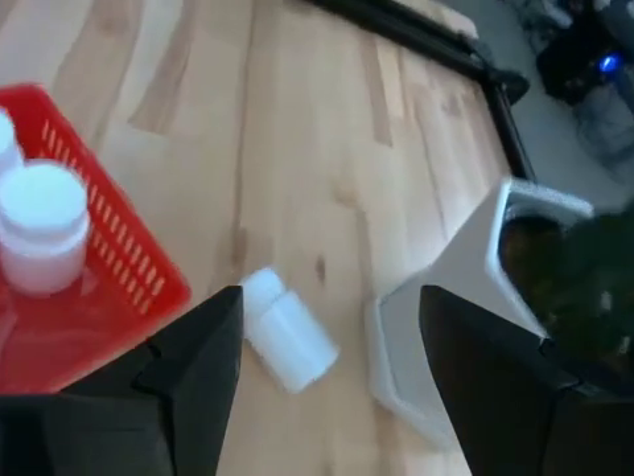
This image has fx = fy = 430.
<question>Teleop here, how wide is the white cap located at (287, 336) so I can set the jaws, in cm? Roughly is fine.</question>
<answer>4 centimeters.</answer>
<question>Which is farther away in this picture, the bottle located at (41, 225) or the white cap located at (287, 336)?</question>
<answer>The white cap.</answer>
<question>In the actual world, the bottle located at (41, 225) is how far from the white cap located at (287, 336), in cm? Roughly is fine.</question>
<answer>14 centimeters.</answer>
